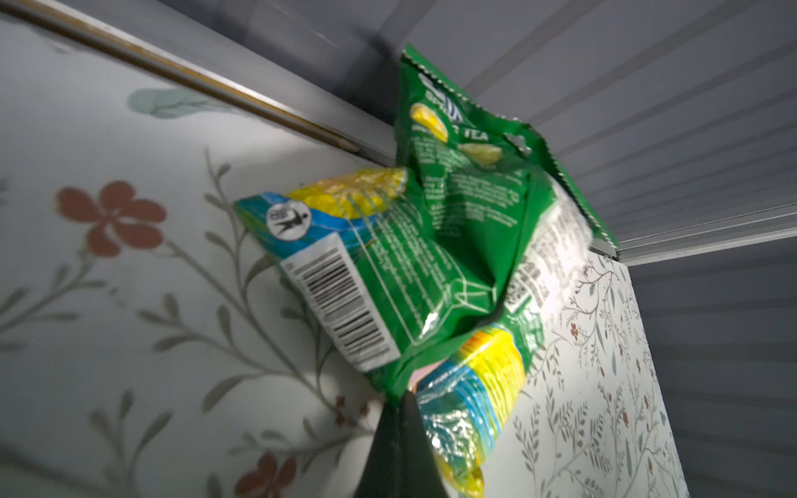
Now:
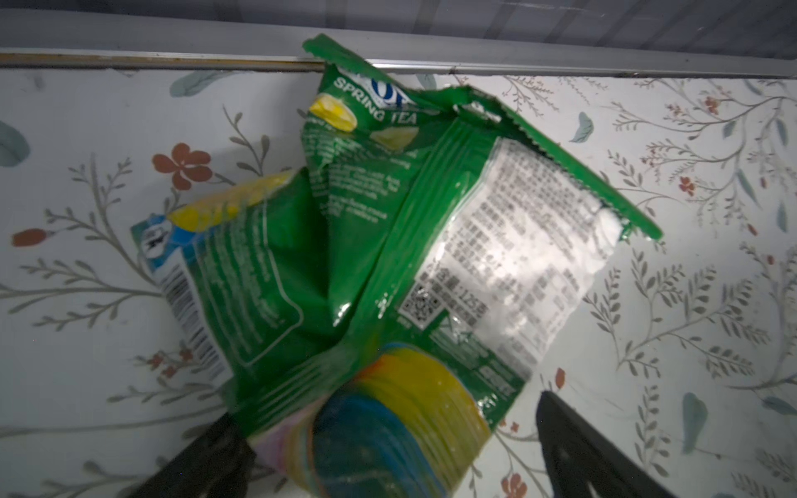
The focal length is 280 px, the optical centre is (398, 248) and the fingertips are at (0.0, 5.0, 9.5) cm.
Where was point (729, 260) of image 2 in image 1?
[593, 398]
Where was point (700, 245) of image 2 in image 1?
[580, 383]
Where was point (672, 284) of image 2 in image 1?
[567, 419]
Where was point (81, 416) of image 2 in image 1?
out of view
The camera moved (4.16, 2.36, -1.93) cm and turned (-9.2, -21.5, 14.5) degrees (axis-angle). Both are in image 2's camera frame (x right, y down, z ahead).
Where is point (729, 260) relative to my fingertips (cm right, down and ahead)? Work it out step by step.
In image 1: (593, 398)
Lens distortion: small
Without the rotation = (593, 398) rotated by (9.2, 21.5, -14.5) degrees = (837, 312)
Shift in x = 837 − 729 = 108 px
Pixels from centre = 837 − 398 = 439 px
Depth = (focal length × move right − pixels from centre × move ahead) / shift = (280 × 4.16 − 439 × (-1.93)) / 108 = (1164.8 − (-847.27)) / 108 = 2012.07 / 108 = 18.6 cm
Right of the camera = (x − centre x) × depth / focal length = (729 − 398) × 18.6 / 280 = 22.0 cm
Down from the camera = (y − centre y) × depth / focal length = (260 − 248) × 18.6 / 280 = 0.8 cm
Offset = (right, down, depth) − fingertips = (22.0, 0.8, 18.6) − (0.0, 5.0, 9.5) = (22.0, -4.2, 9.1) cm
Between the fingers? no
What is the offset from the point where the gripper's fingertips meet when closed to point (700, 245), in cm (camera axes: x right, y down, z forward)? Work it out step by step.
In image 1: (580, 383)
Lens distortion: small
Without the rotation = (580, 383) rotated by (9.2, 21.5, -14.5) degrees = (808, 295)
Shift in x = 808 − 700 = 108 px
Pixels from centre = 808 − 398 = 410 px
Depth = (focal length × move right − pixels from centre × move ahead) / shift = (280 × 4.16 − 410 × (-1.93)) / 108 = (1164.8 − (-791.3)) / 108 = 1956.1 / 108 = 18.1 cm
Right of the camera ≈ 19.7 cm
Down from the camera ≈ -0.2 cm
Offset = (right, down, depth) − fingertips = (19.7, -0.2, 18.1) − (0.0, 5.0, 9.5) = (19.7, -5.2, 8.6) cm
Between the fingers? no
